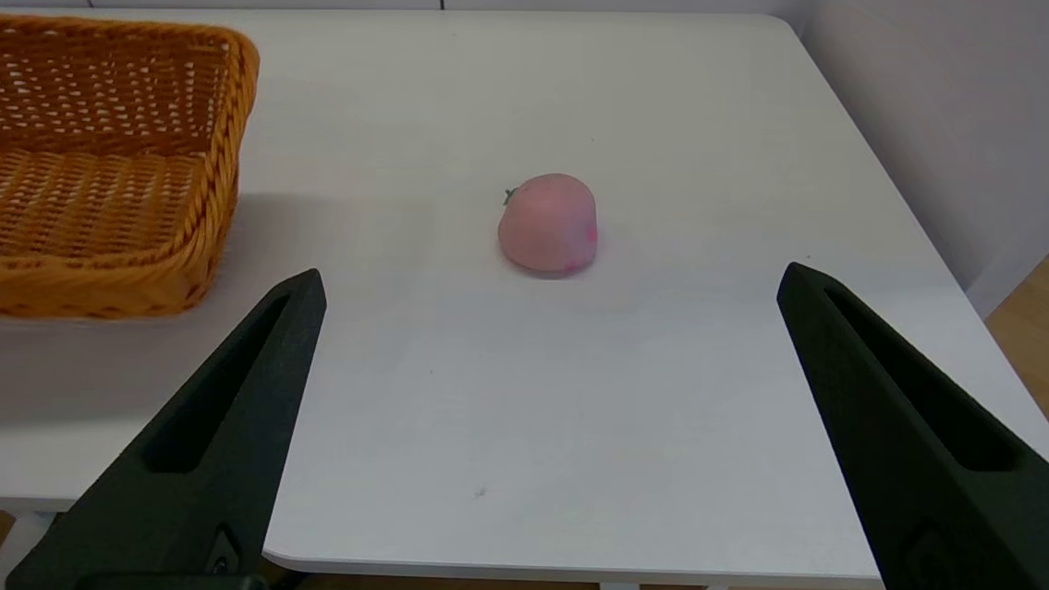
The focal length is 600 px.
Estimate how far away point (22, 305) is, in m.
0.289
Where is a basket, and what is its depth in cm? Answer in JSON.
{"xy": [70, 159], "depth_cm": 42.2}
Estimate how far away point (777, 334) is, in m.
0.326
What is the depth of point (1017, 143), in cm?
36.5
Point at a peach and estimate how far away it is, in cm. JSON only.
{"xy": [547, 225], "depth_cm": 34.3}
